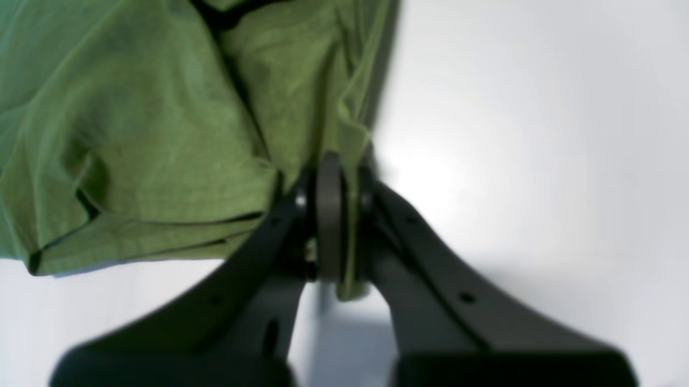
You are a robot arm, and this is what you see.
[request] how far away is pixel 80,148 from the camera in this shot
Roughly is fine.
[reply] 6 inches
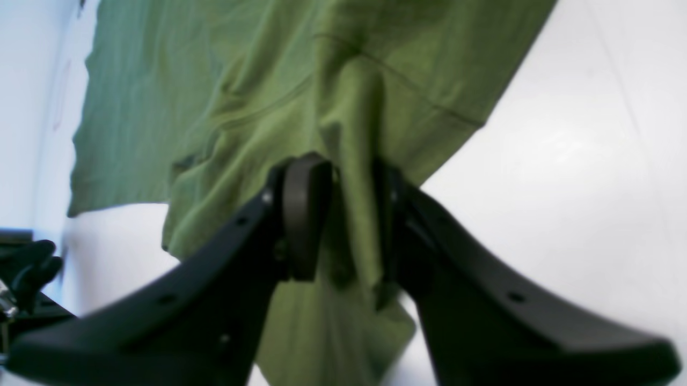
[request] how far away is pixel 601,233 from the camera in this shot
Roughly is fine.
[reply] 3 inches
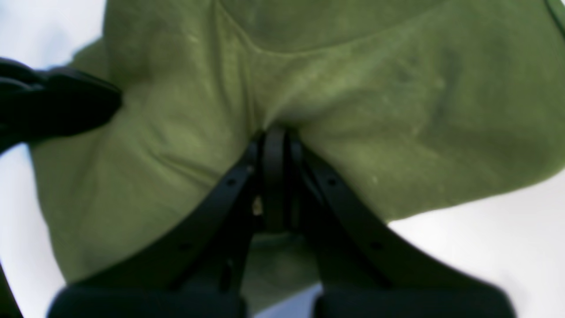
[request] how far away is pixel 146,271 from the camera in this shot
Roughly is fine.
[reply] 2 inches
